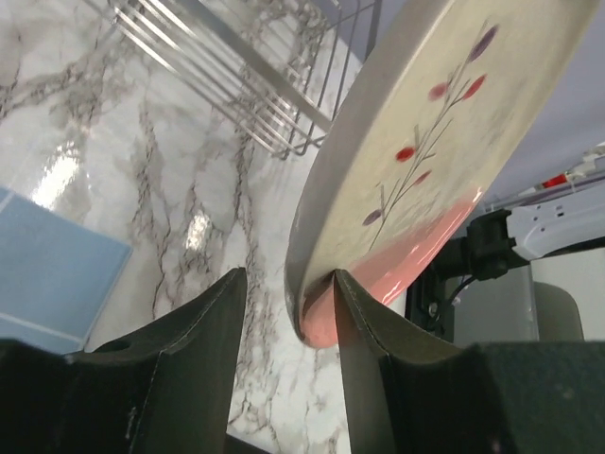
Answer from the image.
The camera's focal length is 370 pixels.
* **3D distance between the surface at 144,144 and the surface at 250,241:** 0.13 meters
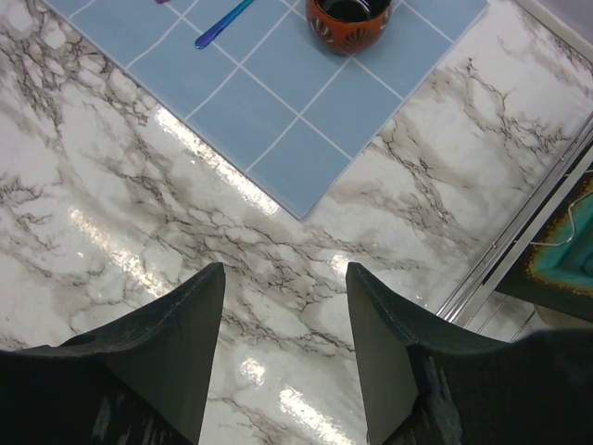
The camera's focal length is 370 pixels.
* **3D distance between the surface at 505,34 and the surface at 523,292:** 0.27 meters
